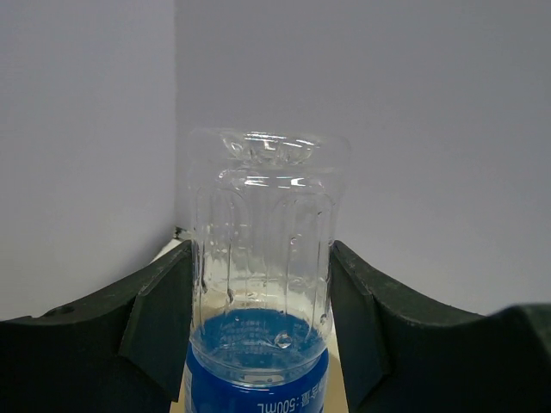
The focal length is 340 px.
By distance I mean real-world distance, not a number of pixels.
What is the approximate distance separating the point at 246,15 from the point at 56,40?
0.242m

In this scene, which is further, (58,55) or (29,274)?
(29,274)

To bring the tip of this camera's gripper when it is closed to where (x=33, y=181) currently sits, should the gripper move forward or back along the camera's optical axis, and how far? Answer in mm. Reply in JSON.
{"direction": "forward", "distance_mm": 226}

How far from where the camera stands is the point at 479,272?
21.98 inches

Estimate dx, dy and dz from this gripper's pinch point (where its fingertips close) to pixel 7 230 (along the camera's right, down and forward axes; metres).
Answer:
(-0.291, 0.004, 0.216)

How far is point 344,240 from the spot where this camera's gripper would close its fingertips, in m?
0.489

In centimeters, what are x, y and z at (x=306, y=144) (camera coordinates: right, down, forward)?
(4.6, -10.7, 54.1)

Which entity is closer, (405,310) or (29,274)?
(405,310)

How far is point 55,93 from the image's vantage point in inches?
14.27

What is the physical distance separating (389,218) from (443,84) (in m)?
0.223

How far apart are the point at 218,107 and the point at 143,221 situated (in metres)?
0.260

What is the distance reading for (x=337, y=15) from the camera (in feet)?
1.398

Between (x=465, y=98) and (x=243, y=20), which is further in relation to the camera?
(x=243, y=20)

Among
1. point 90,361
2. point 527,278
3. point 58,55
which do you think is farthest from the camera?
point 527,278

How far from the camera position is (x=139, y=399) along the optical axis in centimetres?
8.7

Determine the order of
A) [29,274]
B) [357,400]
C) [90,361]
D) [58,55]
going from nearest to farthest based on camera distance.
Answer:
[90,361]
[357,400]
[58,55]
[29,274]

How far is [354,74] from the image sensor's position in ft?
1.502

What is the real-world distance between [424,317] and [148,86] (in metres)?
0.537

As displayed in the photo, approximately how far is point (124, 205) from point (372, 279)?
21.34 inches

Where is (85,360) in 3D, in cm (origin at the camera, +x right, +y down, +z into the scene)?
(-3.7, 2.8, 6.4)

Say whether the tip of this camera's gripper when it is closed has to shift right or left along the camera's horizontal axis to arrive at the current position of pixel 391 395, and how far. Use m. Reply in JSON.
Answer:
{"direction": "right", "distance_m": 0.031}

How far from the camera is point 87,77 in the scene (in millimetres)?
394

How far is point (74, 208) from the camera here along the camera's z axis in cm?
45.2

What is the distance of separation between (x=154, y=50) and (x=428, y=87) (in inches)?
15.26

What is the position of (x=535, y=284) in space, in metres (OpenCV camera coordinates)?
(0.414, 0.117, 0.535)

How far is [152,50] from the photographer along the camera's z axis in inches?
19.19

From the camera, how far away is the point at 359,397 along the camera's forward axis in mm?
98
